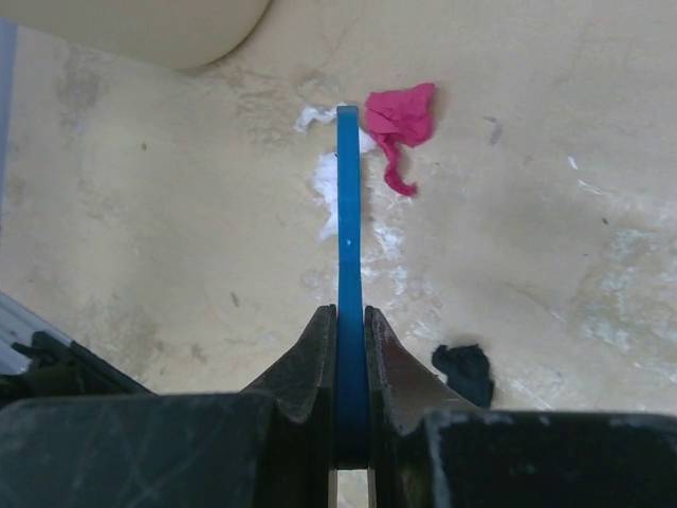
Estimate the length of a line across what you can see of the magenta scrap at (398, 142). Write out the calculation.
Real size ≈ 7.2 cm
Edges: (397, 191), (400, 90)
Size in the image = √((400 − 397)² + (191 − 90)²) = 101 px
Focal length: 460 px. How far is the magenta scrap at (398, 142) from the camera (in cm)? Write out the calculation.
Depth = focal length × real size / size in the image = 460 × 7.2 / 101 = 32.8 cm
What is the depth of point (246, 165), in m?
0.416
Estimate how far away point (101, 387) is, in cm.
52.5
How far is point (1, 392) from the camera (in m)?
0.451
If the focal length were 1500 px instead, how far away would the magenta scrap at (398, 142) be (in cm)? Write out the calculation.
Depth = focal length × real size / size in the image = 1500 × 7.2 / 101 = 106.9 cm
